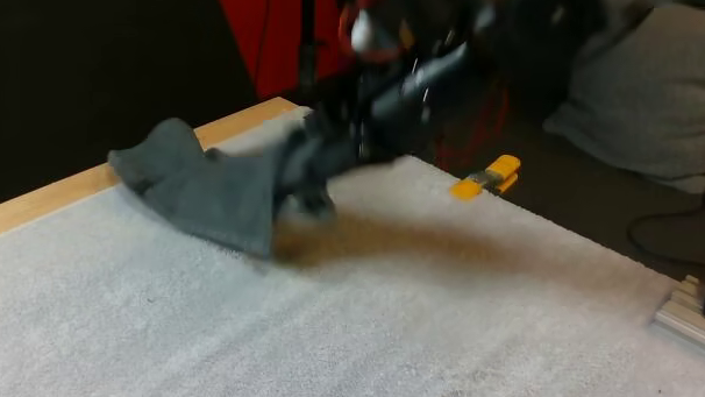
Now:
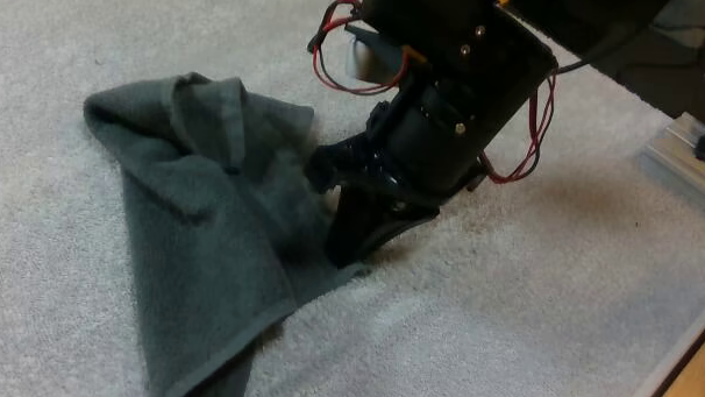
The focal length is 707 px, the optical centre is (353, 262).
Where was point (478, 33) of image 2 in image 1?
moved
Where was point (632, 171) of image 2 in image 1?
[647, 338]
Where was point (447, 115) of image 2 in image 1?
moved
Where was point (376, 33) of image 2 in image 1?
moved
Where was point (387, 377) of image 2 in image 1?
out of view
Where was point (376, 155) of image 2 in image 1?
moved
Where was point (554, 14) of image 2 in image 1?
moved
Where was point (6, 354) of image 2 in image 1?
out of view
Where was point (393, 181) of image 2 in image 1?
moved
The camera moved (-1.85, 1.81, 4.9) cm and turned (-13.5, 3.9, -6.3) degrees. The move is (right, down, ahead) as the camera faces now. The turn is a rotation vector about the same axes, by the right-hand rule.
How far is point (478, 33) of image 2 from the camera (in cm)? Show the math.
Match in image 1: it moved, so can't triangulate
Depth by eye ~ 34.1 cm
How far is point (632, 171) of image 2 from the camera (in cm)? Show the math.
Match in image 1: (647, 338)
Lens distortion: small
Corrected for the turn = (647, 338) rotated by (13.5, -3.9, 6.3) degrees = (591, 200)
Disparity in x = 591 - 632 = -41 px
Pixels from centre = 591 - 353 = 238 px
Depth = (focal length * move right - pixels from centre * move ahead) / disparity = (707 * (-1.85) - 238 * 4.9) / (-41) = (-1307.95 - 1166.2) / (-41) = -2474.15 / (-41) = 60.3 cm
